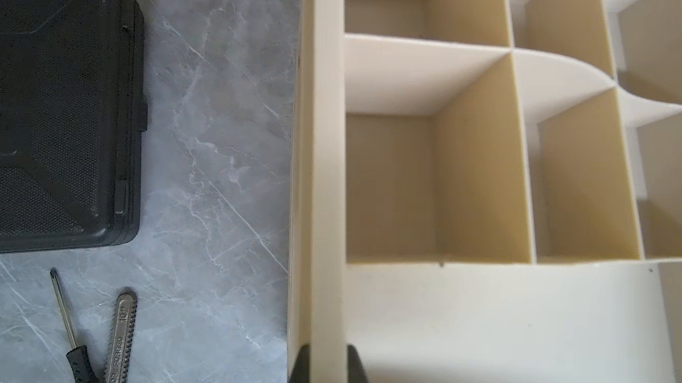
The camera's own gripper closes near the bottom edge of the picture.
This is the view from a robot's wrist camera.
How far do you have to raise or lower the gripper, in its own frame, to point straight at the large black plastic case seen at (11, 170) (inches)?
down 1.3 inches
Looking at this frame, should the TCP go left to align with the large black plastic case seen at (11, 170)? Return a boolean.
true
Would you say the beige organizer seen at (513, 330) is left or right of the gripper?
right
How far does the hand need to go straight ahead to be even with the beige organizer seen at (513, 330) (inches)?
1.6 inches
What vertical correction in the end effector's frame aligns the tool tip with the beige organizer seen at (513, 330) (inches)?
down 1.3 inches
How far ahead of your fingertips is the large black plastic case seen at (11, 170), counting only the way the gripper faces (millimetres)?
184 millimetres
